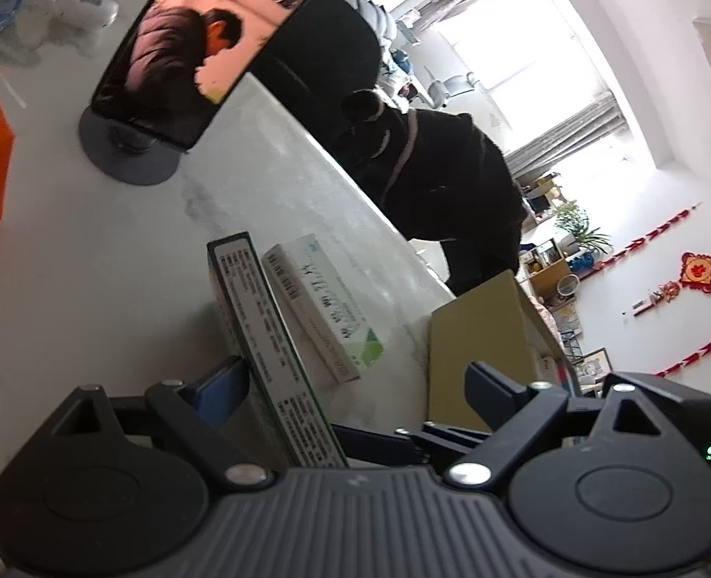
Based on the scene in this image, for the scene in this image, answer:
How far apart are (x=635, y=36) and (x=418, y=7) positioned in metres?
2.31

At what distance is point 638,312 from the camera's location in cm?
242.1

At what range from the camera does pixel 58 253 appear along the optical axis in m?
0.16

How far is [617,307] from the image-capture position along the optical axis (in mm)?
2618

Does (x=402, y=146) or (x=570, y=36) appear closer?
(x=402, y=146)

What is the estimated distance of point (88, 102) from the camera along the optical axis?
202 millimetres

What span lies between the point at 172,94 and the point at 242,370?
0.16 metres

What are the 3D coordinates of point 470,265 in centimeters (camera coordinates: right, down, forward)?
(34.8, -7.1, 112.3)

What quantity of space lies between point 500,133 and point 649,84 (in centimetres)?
210.4

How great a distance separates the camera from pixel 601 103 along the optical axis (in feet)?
11.84

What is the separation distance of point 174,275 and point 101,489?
0.612 ft

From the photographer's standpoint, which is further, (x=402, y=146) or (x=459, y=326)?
(x=402, y=146)

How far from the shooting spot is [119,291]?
0.18 m

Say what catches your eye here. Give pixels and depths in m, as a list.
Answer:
- brown cardboard box (479,337): 0.376 m

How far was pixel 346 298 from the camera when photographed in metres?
0.31

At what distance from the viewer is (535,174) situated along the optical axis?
4433mm

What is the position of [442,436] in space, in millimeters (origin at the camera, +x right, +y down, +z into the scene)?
(50, 85, 204)

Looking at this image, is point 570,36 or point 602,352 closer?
point 602,352
